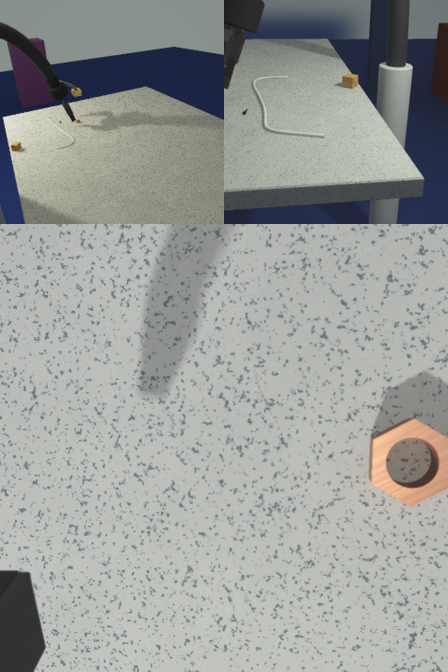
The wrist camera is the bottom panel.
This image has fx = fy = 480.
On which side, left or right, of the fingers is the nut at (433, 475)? The answer is right.
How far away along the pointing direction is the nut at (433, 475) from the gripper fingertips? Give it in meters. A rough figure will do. Estimated 0.03 meters.
